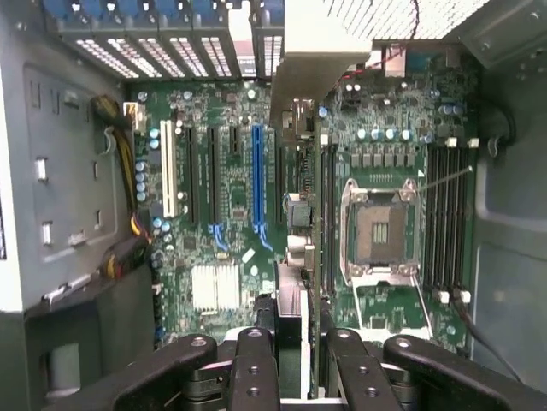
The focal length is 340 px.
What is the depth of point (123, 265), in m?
0.26
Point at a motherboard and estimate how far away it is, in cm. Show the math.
Location: (217, 173)
Edge pixels: (138, 198), (472, 202)
Span in the image = √((472 − 138)² + (202 − 198)²) = 334 px
Physical span ≈ 31.5 cm
Depth = focal length × physical span ÷ span in the image = 340 × 31.5 ÷ 334 = 32.1 cm
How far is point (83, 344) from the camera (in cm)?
20.3
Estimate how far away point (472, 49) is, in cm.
25.7
